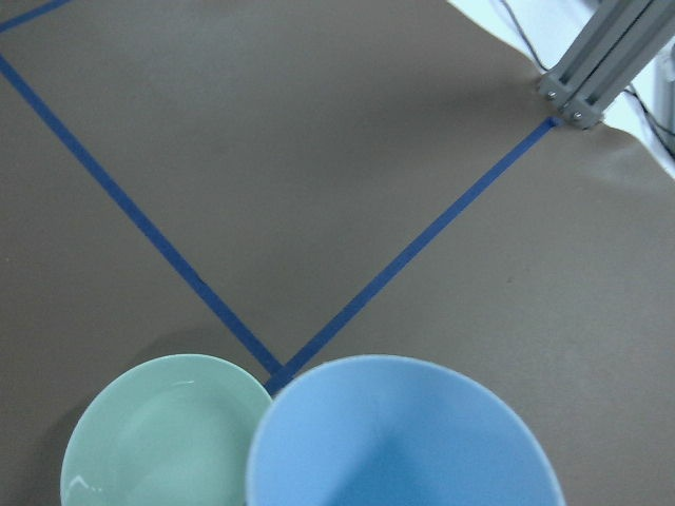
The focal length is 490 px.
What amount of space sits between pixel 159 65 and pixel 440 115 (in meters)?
0.26

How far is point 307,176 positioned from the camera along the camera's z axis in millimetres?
412

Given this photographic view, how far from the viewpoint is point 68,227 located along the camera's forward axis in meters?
0.36

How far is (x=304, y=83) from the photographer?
45.6 cm

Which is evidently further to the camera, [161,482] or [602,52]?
[602,52]

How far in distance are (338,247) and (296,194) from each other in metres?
0.06

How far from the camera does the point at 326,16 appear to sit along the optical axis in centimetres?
49.8

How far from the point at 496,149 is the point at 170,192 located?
292 mm

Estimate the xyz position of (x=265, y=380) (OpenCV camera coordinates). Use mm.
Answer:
(-50, 89, 336)

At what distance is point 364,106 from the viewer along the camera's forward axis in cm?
45.4

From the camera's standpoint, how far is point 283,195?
0.40m

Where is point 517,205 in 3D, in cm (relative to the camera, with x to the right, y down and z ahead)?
(15.8, -4.1, 43.0)

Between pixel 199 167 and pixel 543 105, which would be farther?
pixel 543 105

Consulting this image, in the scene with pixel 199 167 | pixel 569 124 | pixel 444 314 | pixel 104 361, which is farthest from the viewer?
pixel 569 124

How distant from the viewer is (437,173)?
0.43 meters

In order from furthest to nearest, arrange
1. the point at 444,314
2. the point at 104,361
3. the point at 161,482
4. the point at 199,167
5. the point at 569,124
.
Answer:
1. the point at 569,124
2. the point at 199,167
3. the point at 444,314
4. the point at 104,361
5. the point at 161,482

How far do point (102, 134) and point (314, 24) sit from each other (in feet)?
0.77

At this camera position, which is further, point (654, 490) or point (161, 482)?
point (654, 490)

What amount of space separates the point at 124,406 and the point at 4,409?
8.1 centimetres

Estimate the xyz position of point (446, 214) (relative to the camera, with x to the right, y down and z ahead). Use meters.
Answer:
(0.093, -0.031, 0.415)

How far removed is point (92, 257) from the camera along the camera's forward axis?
1.166 ft

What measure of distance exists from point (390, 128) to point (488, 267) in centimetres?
15.5

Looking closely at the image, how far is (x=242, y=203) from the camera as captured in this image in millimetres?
392
